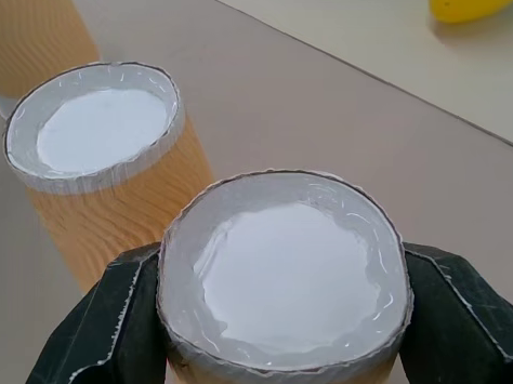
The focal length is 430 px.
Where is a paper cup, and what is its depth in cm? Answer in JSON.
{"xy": [104, 150], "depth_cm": 12.3}
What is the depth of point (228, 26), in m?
0.340
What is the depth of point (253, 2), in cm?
34.7
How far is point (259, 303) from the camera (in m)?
0.081
